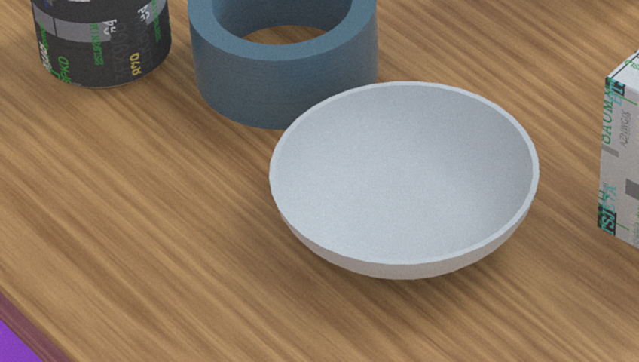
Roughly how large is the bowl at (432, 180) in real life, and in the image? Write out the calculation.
Real size ≈ 13.2 cm
Opposite edges: (270, 180), (537, 180)
Apparent size = 537 - 270 = 267 px
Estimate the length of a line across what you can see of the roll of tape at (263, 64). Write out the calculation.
Real size ≈ 10.0 cm
Opposite edges: (194, 64), (378, 64)
Apparent size = 378 - 194 = 184 px
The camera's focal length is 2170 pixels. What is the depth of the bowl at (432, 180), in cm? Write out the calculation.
Distance = focal length · real size / apparent size = 2170 · 13.2 / 267 = 107.3 cm
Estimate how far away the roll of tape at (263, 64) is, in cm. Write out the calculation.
Distance = focal length · real size / apparent size = 2170 · 10.0 / 184 = 117.9 cm
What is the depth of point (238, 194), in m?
1.125
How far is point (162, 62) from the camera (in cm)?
119.9
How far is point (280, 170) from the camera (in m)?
1.093
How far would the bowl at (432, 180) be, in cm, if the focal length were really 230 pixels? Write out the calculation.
Distance = focal length · real size / apparent size = 230 · 13.2 / 267 = 11.4 cm
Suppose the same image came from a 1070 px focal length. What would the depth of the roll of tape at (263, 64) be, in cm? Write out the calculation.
Distance = focal length · real size / apparent size = 1070 · 10.0 / 184 = 58.2 cm
